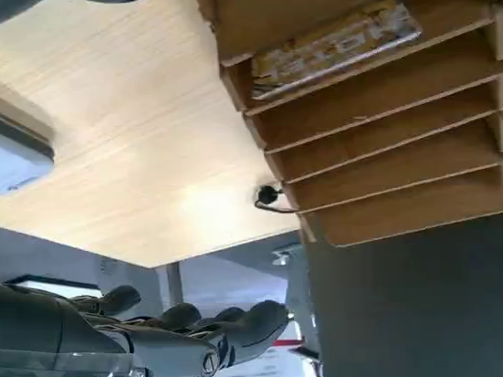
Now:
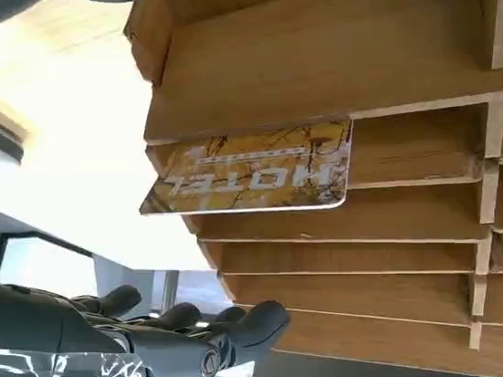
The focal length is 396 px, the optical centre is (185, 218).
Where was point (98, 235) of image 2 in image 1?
[116, 235]
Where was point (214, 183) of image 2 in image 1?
[306, 61]
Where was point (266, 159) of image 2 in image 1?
[338, 36]
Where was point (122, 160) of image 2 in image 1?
[143, 140]
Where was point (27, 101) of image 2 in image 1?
[58, 96]
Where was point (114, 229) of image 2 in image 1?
[132, 224]
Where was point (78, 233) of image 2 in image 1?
[97, 237]
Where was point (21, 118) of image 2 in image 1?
[50, 116]
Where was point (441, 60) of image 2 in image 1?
out of view
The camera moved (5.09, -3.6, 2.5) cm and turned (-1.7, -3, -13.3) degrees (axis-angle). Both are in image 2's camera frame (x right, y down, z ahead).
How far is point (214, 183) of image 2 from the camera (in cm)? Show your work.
Match in image 1: (306, 61)
Lens distortion: small
With the camera's turn undone = (306, 61) rotated by (1.7, 3, 13.3) degrees = (366, 80)
Disparity in x = 366 - 214 = 152 px
Pixels from centre = 366 - 185 = 181 px
Depth = (focal length * move right - pixels from centre * move ahead) / disparity = (396 * 5.09 - 181 * 2.5) / 152 = (2015.64 - 452.5) / 152 = 1563.14 / 152 = 10.3 cm
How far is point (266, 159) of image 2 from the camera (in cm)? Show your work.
Match in image 1: (338, 36)
Lens distortion: small
With the camera's turn undone = (338, 36) rotated by (1.7, 3, 13.3) degrees = (405, 61)
Disparity in x = 405 - 266 = 139 px
Pixels from centre = 405 - 185 = 220 px
Depth = (focal length * move right - pixels from centre * move ahead) / disparity = (396 * 5.09 - 220 * 2.5) / 139 = (2015.64 - 550) / 139 = 1465.64 / 139 = 10.5 cm
